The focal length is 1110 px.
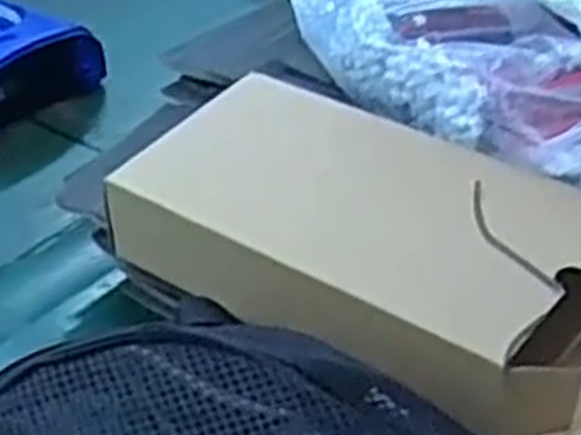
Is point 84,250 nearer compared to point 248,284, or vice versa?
point 248,284

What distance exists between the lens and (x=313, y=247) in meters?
0.520

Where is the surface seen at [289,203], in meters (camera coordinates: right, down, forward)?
(-0.001, -0.007, 0.546)

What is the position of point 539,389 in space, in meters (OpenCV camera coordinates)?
(0.103, 0.072, 0.462)

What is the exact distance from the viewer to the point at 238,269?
54.6 centimetres

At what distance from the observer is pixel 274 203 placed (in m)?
0.546

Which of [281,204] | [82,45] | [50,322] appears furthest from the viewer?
[82,45]

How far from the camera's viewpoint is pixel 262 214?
540 millimetres

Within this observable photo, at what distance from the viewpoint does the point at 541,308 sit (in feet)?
1.554

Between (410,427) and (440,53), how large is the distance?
0.228 metres

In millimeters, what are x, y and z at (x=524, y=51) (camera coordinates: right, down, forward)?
(121, -85, 594)

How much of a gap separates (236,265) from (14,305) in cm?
15.6

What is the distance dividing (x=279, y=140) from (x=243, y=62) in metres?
0.126

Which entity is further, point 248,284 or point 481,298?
point 248,284

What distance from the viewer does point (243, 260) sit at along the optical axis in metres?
0.539

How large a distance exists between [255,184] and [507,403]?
171 millimetres

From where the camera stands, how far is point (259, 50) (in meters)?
0.697

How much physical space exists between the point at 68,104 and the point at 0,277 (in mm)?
237

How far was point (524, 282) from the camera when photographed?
0.487 meters

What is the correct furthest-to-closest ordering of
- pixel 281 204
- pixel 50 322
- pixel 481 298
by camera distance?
pixel 50 322
pixel 281 204
pixel 481 298

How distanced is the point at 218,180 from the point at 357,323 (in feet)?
0.363

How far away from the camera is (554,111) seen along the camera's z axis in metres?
0.560

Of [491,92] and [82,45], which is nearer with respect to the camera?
[491,92]
